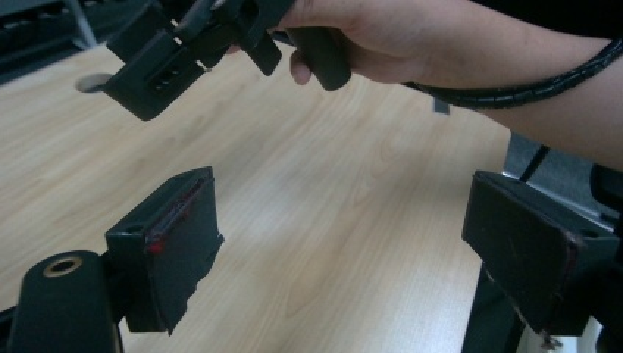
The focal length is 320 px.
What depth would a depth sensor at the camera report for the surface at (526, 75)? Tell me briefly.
203mm.
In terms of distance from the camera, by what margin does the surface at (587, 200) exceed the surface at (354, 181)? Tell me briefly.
Looks like 780mm.
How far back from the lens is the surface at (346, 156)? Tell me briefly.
It's about 373mm away.
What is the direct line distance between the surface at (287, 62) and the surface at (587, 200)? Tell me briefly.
Approximately 1226mm.
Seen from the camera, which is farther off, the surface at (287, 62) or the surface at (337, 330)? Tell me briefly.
The surface at (287, 62) is the more distant one.
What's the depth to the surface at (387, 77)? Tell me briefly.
About 217mm from the camera.
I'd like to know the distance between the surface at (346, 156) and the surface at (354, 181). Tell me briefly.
Just about 39mm.
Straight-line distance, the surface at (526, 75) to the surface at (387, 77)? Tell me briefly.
The distance is about 88mm.
